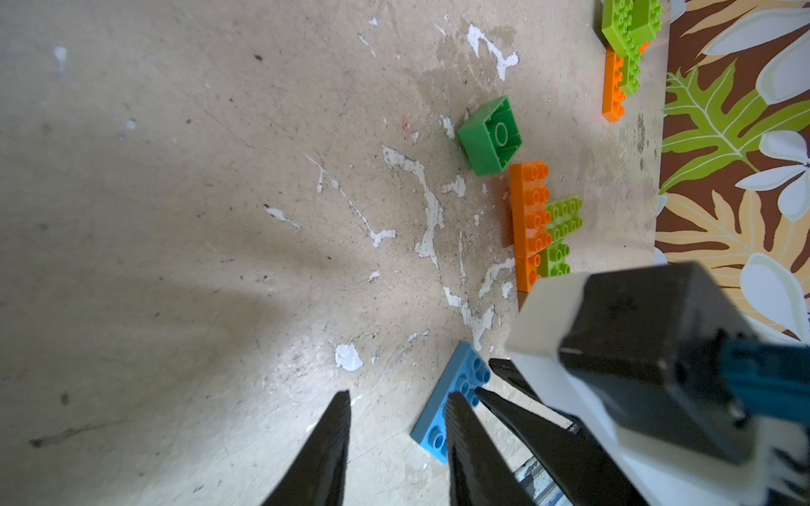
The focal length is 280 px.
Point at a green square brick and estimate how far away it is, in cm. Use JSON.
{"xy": [490, 135], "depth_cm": 17.1}
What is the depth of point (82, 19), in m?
0.081
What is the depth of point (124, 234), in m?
0.088
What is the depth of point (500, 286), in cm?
22.1
